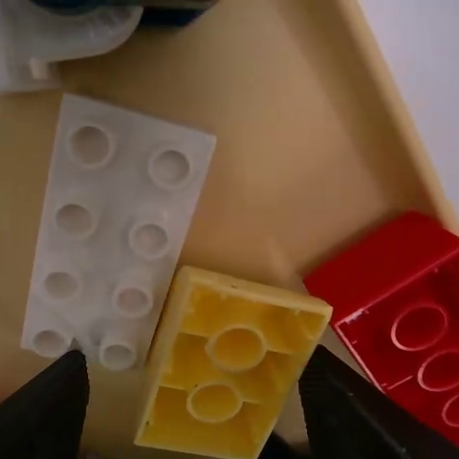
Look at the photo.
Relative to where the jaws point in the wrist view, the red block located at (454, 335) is 1.3 cm up.
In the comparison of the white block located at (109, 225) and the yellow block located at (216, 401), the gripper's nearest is the yellow block.
